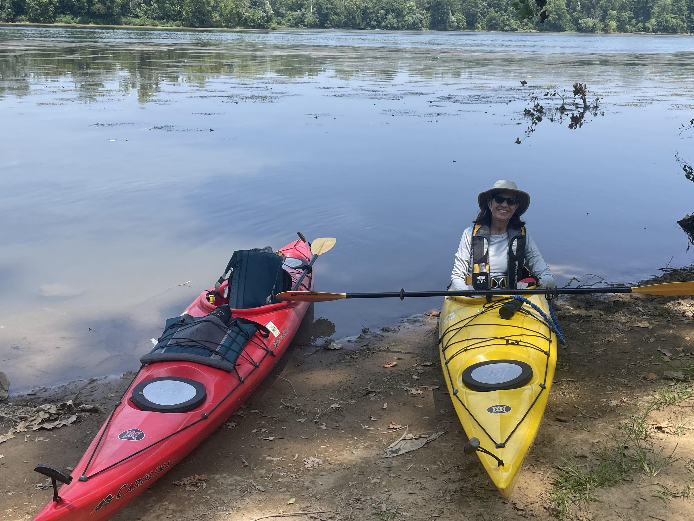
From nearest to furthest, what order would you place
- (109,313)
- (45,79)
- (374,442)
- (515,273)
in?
(374,442) < (515,273) < (109,313) < (45,79)

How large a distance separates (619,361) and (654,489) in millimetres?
1903

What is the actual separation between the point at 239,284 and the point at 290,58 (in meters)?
32.1

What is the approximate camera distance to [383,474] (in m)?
3.84

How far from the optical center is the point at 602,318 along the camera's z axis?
6200 millimetres

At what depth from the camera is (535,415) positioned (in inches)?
148

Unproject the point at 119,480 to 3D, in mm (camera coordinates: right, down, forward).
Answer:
(-1262, 1222, 3478)

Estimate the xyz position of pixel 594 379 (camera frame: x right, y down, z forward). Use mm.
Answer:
(1914, 924, 4827)

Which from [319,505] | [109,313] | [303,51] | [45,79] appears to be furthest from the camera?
[303,51]

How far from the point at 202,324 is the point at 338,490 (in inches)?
70.2

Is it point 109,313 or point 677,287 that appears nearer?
point 677,287

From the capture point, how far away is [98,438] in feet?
12.3

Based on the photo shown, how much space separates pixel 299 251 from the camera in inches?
278

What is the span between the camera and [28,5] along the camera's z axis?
7283cm

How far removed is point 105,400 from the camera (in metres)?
5.01

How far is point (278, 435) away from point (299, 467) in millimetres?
520

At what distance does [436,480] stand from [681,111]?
18077 millimetres

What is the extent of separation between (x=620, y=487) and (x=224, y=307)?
10.2ft

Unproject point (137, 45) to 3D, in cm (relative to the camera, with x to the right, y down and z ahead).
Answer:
(-1389, -1422, 4175)

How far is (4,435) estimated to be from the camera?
175 inches

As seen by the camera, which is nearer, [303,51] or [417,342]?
[417,342]

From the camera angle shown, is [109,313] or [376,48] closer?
[109,313]

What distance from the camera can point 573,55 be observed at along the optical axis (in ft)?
145
